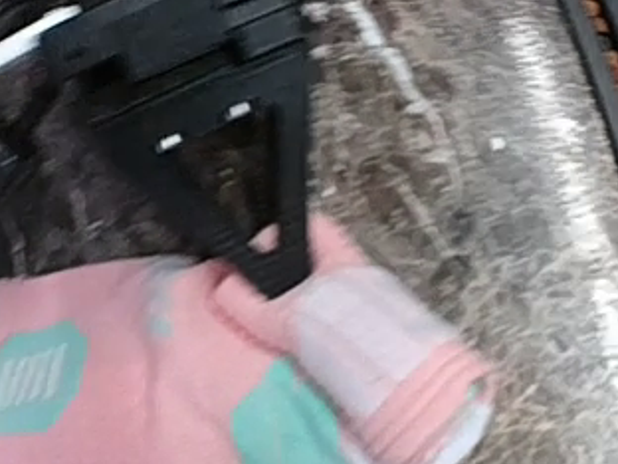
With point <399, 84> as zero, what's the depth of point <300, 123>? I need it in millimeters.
-62 millimetres
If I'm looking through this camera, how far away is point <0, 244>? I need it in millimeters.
267 millimetres
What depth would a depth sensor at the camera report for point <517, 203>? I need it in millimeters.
233 millimetres
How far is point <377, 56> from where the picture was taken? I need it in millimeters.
258 millimetres
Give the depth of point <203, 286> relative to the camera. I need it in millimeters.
221 millimetres
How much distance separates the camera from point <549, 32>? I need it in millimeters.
248 millimetres
